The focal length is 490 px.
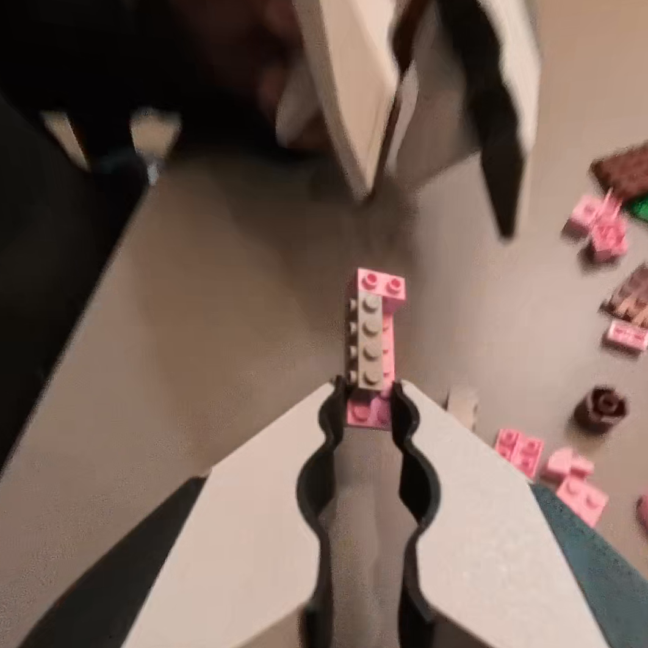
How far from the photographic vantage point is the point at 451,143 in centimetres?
18.5

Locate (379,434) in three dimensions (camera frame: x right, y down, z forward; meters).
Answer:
(0.022, 0.043, 0.179)

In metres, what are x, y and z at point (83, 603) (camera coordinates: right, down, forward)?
(-0.034, 0.041, 0.067)

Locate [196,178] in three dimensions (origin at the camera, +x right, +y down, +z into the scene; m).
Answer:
(-0.059, -0.065, 0.265)

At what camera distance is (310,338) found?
0.679 feet

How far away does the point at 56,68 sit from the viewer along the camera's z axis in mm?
328

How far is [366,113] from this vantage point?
0.436 feet

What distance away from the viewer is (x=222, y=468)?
0.095 meters

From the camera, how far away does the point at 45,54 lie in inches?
12.71

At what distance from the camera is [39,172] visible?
24.8 centimetres

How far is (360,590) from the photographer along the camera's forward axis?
14.6 centimetres

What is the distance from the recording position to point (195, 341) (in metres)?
0.208
